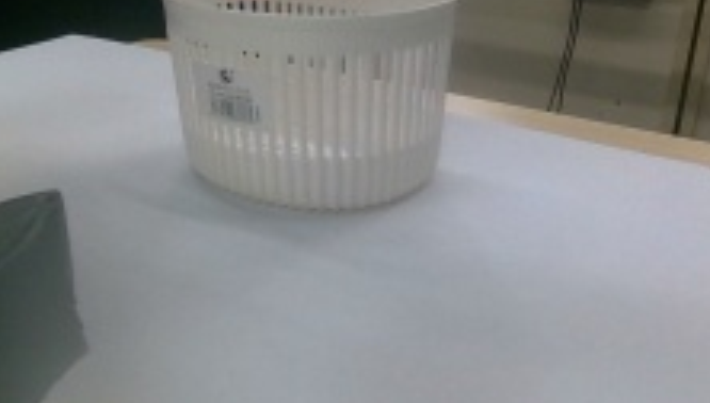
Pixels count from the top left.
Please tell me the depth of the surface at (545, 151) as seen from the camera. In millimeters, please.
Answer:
426 mm, roughly.
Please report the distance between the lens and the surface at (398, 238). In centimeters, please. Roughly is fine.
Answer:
About 33 cm from the camera.
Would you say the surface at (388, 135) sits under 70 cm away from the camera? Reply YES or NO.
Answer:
YES
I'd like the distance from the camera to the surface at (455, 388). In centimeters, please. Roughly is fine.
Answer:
About 24 cm from the camera.
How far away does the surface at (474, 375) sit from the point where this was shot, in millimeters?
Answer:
The depth is 245 mm.
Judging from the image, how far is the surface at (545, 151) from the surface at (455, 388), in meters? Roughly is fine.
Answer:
About 0.23 m apart.
